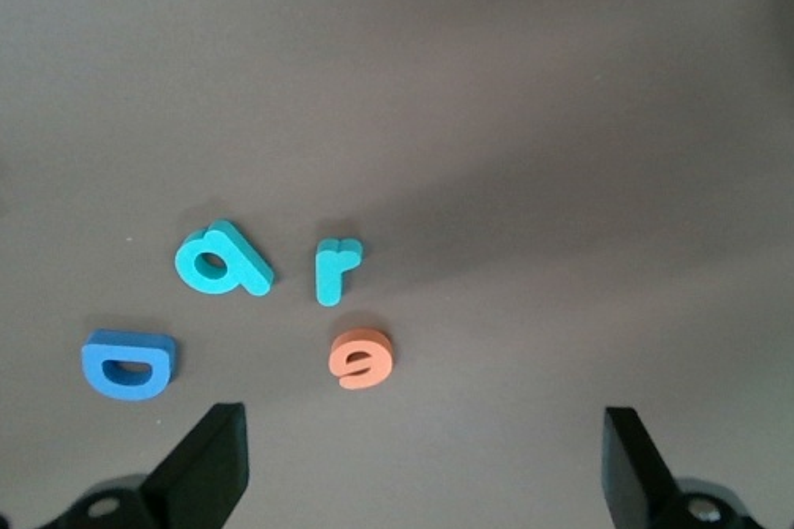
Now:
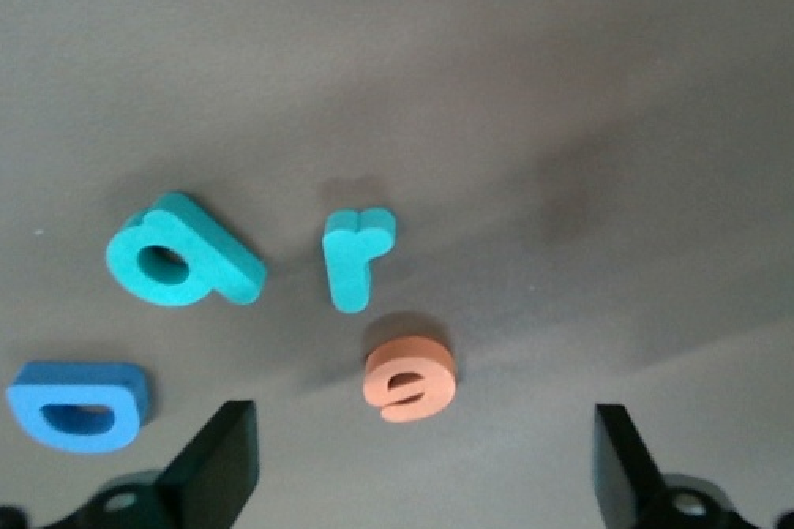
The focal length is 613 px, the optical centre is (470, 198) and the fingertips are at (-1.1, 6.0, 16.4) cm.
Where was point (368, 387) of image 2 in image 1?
[332, 360]
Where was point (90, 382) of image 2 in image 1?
[140, 345]
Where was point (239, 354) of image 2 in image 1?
[247, 330]
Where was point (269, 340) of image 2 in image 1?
[269, 321]
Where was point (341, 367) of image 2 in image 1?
[315, 344]
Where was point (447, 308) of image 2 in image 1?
[392, 309]
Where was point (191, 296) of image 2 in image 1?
[224, 287]
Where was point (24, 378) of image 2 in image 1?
[94, 339]
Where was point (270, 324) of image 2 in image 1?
[272, 310]
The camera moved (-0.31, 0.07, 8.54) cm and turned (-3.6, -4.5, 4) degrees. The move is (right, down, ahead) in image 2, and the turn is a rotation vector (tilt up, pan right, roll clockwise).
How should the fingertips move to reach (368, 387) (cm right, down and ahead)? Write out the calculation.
In image 1: (332, 360)
Lens distortion: small
Corrected for the turn = (332, 360) rotated by (3.6, 4.5, -4) degrees = (393, 325)
Disparity in y = 325 - 387 = -62 px
Pixels from centre = 325 - 198 = 127 px
Depth = (focal length * move down - pixels from centre * move ahead) / disparity = (613 * 0.07 - 127 * 8.54) / (-62) = (42.91 - 1084.58) / (-62) = -1041.67 / (-62) = 16.8 cm
Right of the camera = (x - centre x) * depth / focal length = (368 - 470) * 16.8 / 613 = -2.8 cm
Down from the camera = (y - centre y) * depth / focal length = (387 - 198) * 16.8 / 613 = 5.2 cm
Offset = (right, down, depth) - fingertips = (-2.8, 5.2, 16.8) - (-1.1, 6.0, 16.4) = (-1.7, -0.8, 0.4) cm
Would closing now pinch that exact spot? maybe
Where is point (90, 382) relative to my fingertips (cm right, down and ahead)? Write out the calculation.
In image 1: (140, 345)
Lens distortion: small
Corrected for the turn = (140, 345) rotated by (3.6, 4.5, -4) degrees = (213, 320)
Disparity in x = 213 - 90 = 123 px
Pixels from centre = 213 - 470 = -257 px
Depth = (focal length * move right - pixels from centre * move ahead) / disparity = (613 * (-0.31) - (-257) * 8.54) / 123 = (-190.03 - (-2194.78)) / 123 = 2004.75 / 123 = 16.3 cm
Right of the camera = (x - centre x) * depth / focal length = (90 - 470) * 16.3 / 613 = -10.1 cm
Down from the camera = (y - centre y) * depth / focal length = (382 - 198) * 16.3 / 613 = 4.9 cm
Offset = (right, down, depth) - fingertips = (-10.1, 4.9, 16.3) - (-1.1, 6.0, 16.4) = (-9.0, -1.1, -0.1) cm
Would closing now pinch that exact spot? no
